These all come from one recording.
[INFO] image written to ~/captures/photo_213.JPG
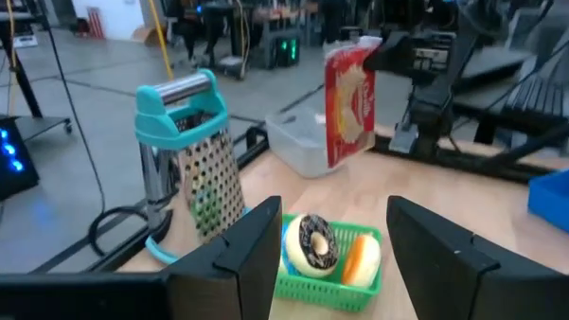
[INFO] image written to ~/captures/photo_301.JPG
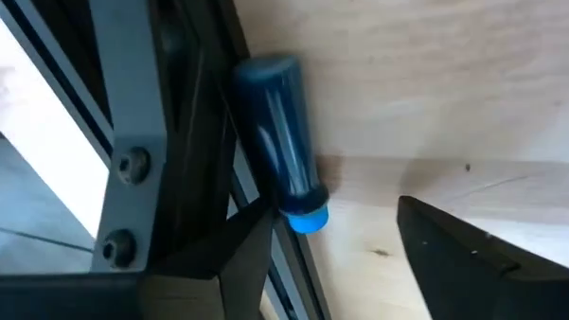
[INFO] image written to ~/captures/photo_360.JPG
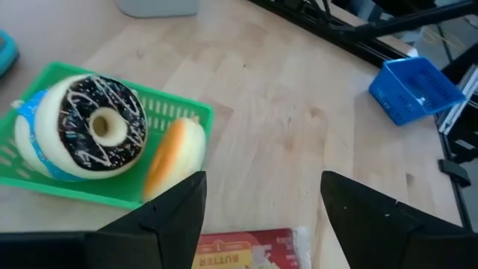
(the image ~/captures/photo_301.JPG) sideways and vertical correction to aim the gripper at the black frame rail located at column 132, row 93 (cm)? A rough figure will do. Left 5 cm, up 4 cm
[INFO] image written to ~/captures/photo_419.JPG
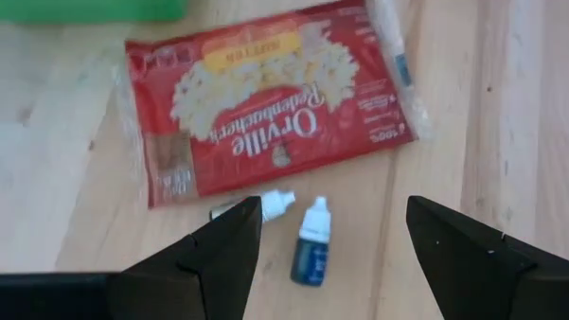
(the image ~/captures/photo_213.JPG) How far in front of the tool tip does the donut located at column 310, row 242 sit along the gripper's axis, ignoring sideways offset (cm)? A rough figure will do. 23 cm
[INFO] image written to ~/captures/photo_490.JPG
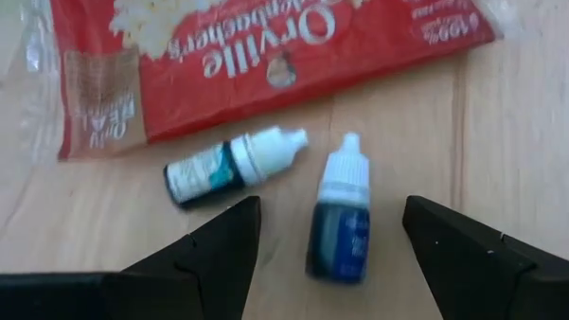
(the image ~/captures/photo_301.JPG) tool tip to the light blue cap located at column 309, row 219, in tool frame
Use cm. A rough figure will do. Left 1 cm, down 1 cm, forward 1 cm
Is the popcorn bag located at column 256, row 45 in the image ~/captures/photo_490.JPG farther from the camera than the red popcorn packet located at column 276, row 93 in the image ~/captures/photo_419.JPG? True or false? False
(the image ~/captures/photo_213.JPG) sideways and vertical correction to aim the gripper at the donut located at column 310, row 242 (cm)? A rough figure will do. Left 0 cm, down 18 cm
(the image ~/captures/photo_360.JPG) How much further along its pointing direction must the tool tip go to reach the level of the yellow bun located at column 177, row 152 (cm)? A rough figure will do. 7 cm
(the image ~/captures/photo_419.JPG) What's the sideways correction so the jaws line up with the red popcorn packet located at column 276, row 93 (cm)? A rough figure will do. Left 3 cm
